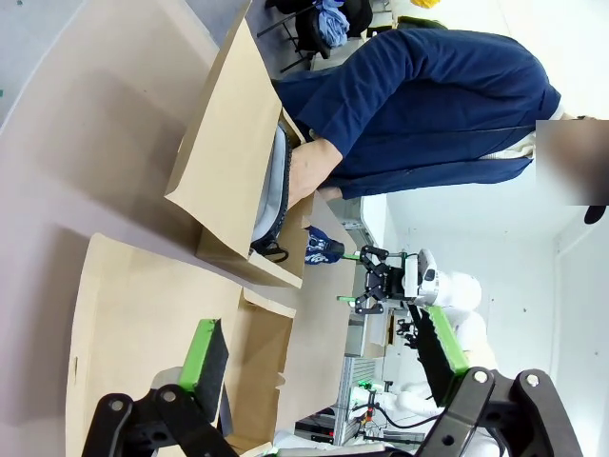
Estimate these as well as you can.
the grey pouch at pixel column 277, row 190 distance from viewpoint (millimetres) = 465
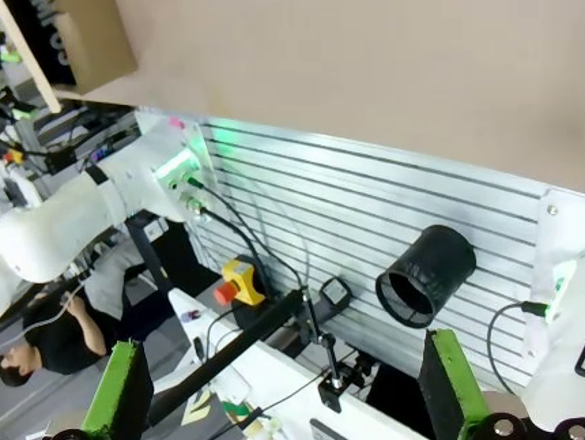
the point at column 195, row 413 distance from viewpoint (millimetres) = 1279
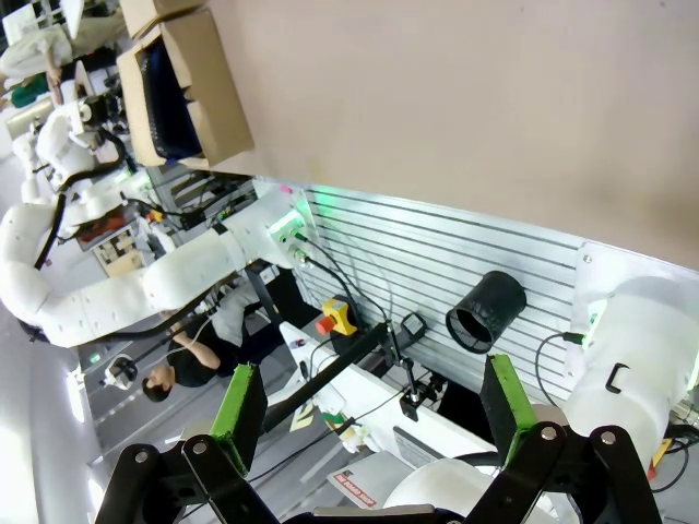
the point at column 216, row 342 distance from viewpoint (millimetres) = 2701
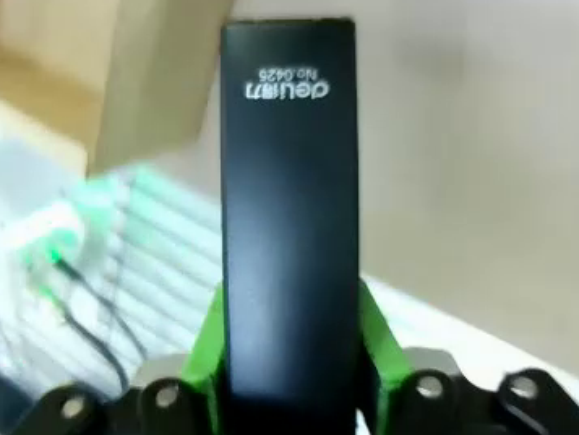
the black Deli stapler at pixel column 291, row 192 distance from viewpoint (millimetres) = 114
